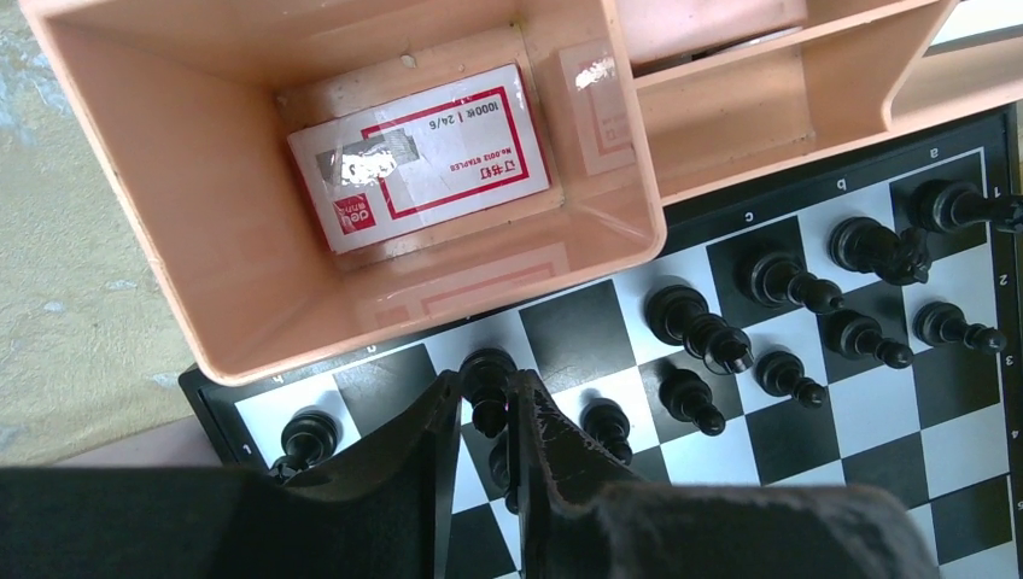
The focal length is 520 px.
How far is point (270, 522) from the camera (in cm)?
4.0
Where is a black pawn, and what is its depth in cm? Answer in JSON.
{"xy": [687, 397], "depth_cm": 17.1}
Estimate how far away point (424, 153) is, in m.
0.149
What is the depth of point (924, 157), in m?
0.164
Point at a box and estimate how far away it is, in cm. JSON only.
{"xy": [424, 159], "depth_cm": 15.0}
